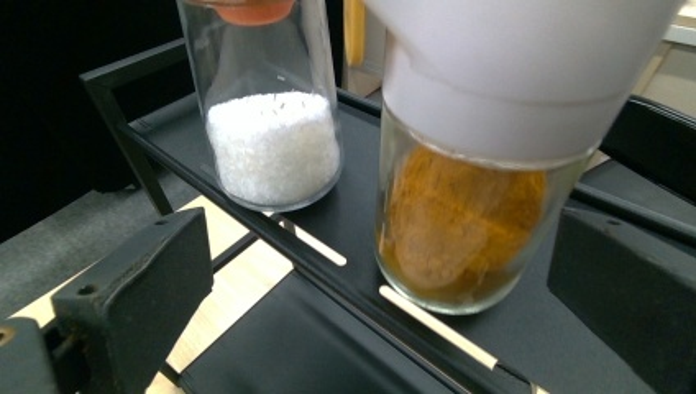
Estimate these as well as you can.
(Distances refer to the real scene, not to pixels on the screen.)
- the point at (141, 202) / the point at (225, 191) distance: 140.0 centimeters
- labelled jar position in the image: Not in frame
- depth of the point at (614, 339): 7.6 centimeters
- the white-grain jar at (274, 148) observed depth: 16.4 centimeters
